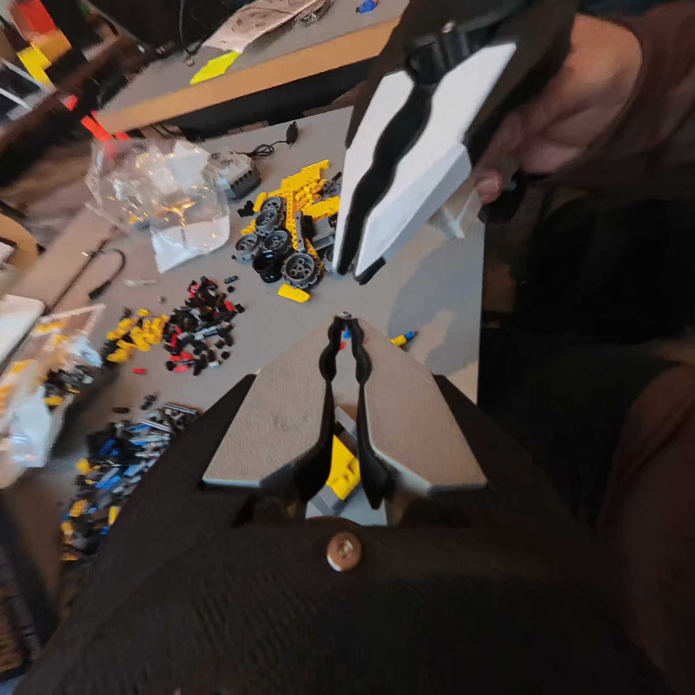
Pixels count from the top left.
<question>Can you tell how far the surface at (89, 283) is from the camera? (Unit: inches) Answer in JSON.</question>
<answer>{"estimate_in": 17.4}</answer>
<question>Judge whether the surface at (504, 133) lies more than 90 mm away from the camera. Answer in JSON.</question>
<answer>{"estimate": true}</answer>
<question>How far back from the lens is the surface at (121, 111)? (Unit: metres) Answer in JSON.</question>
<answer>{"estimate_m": 0.570}</answer>
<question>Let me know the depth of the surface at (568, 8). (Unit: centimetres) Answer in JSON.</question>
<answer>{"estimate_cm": 10.1}</answer>
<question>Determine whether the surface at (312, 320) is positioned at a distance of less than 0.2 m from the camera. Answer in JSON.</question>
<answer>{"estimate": false}</answer>
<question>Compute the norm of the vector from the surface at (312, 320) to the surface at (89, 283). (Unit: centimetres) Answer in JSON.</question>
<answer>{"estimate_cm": 40.1}</answer>
